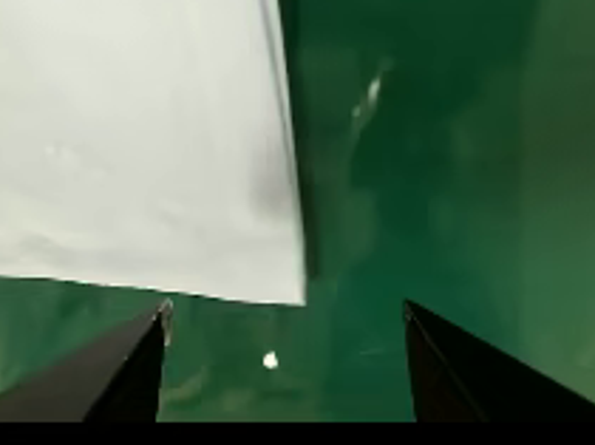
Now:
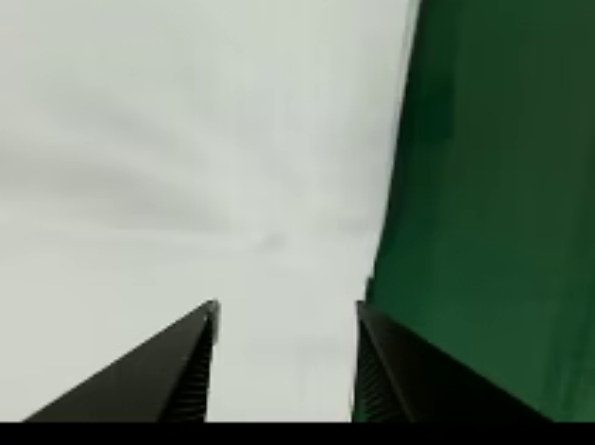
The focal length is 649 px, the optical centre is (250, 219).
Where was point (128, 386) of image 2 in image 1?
on the gripper
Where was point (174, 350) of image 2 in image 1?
on the gripper
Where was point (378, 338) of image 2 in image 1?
on the gripper
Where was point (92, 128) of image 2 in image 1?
out of view
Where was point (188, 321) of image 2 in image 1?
on the gripper
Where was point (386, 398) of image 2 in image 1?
on the gripper
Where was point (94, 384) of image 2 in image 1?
on the gripper
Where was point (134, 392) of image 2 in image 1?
on the gripper
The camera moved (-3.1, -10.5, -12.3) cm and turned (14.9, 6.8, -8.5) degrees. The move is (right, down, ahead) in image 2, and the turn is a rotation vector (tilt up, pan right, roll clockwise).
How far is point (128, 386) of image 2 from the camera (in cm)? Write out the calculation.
In image 1: it moves with the camera, so can't triangulate
Depth ≈ 11.7 cm
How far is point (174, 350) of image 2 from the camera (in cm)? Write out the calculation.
In image 1: it moves with the camera, so can't triangulate
Depth ≈ 13.5 cm
